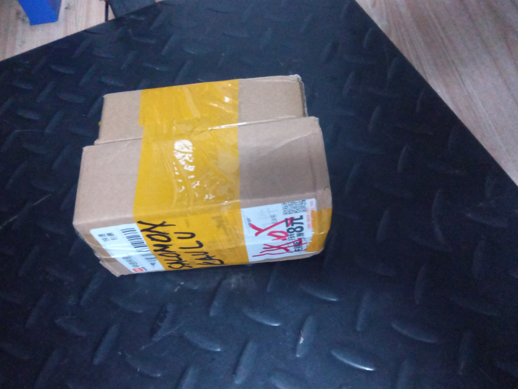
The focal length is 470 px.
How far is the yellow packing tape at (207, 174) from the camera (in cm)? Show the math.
Endpoints: (133, 206), (329, 208)
Actual size ≈ 13.9 cm
Apparent size = sqrt((329 - 133)^2 + (208 - 206)^2) = 196 px
Distance = focal length * actual size / apparent size = 470 * 13.9 / 196 = 33.3 cm
